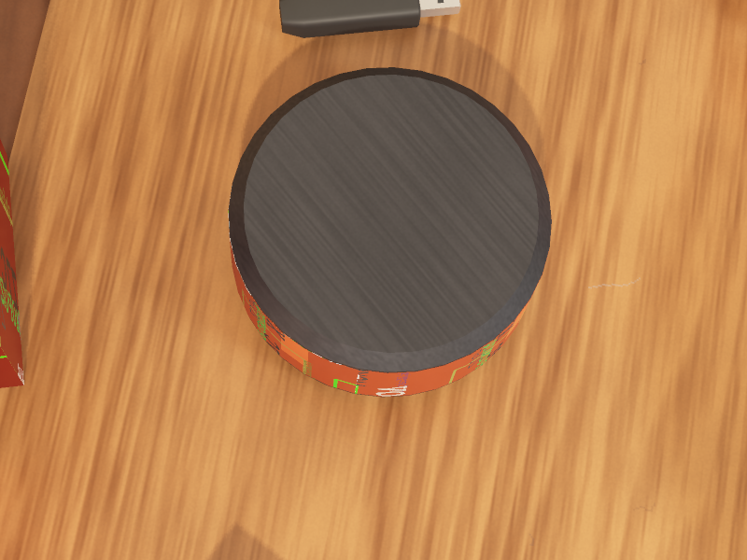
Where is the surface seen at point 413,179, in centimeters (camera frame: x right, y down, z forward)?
(1.0, -2.6, 43.5)

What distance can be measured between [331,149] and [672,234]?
105 mm

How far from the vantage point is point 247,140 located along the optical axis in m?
0.473

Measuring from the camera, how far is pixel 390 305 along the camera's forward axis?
1.391 ft

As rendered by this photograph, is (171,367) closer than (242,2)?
Yes

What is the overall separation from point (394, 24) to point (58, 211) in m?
0.110

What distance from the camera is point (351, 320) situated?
1.386ft

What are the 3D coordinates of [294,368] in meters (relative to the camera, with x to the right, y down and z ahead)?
(-0.022, 0.024, 0.454)

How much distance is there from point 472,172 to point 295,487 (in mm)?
96

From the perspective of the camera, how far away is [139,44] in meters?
0.481

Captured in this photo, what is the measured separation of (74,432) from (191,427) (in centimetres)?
3.1

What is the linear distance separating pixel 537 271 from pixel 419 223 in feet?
0.108

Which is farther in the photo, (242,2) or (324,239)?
(242,2)

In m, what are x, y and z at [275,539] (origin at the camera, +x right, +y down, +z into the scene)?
(-0.026, 0.069, 0.440)

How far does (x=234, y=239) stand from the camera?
0.430m

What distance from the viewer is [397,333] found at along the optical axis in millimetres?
422

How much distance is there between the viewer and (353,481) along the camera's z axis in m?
0.445

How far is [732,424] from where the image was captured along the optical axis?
45.6 cm

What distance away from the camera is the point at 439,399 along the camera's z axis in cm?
45.3

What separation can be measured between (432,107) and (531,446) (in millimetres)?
95
